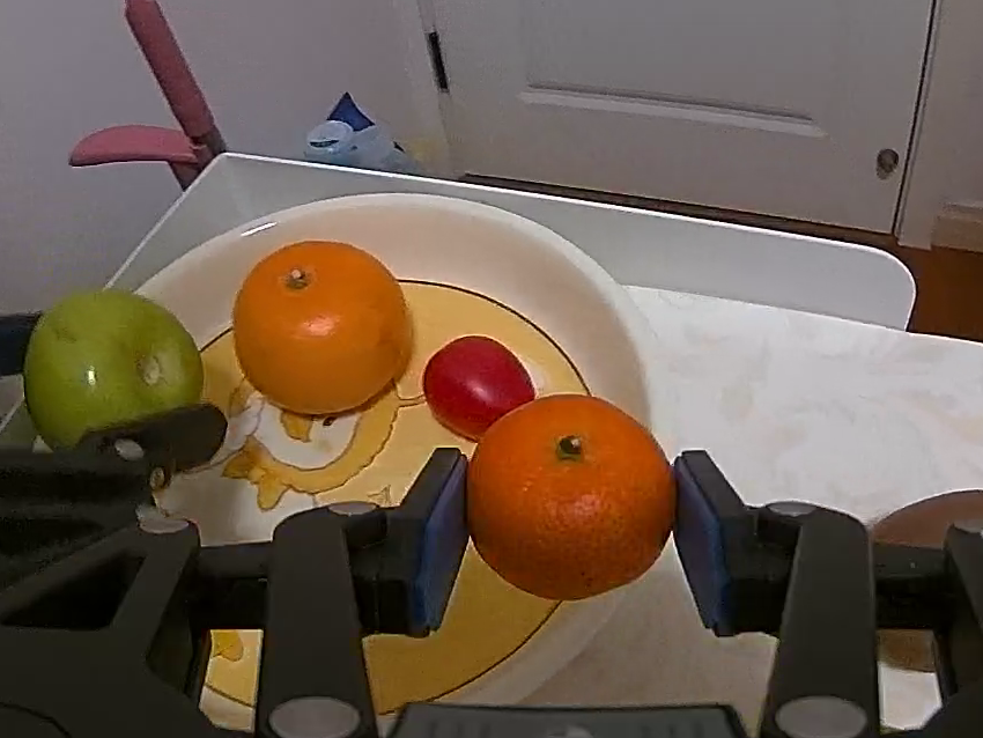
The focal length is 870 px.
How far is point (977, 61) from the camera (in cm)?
109.3
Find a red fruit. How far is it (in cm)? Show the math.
Location: (479, 382)
Opposite edges: (432, 411), (513, 355)
Apparent size = sqrt((513 - 432)**2 + (411 - 355)**2) = 98 px
Actual size ~ 3.1 cm
Distance from the camera = focal length * actual size / apparent size = 870 * 3.1 / 98 = 27.5 cm
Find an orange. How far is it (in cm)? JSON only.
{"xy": [568, 481], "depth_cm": 12.6}
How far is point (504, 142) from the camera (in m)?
1.50
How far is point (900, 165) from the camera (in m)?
1.27
